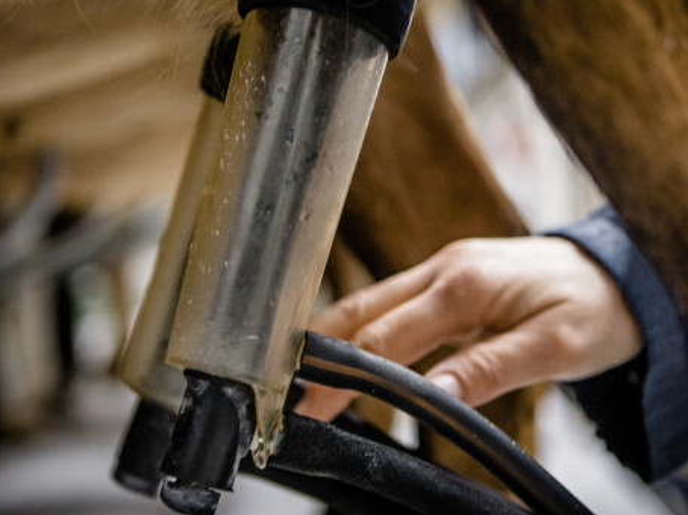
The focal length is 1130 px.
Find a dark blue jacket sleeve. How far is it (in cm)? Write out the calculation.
Position in the image: (659, 376)
Edge pixels: (605, 206), (678, 467)
Size in pixels = √((678 - 605)² + (467 - 206)²) = 271 px
Actual size ≈ 13.0 cm
Depth = focal length · actual size / size in pixels = 1130 · 13.0 / 271 = 54.2 cm
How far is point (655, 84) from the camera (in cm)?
38.0
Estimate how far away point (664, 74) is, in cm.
37.9
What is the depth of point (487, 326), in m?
0.534
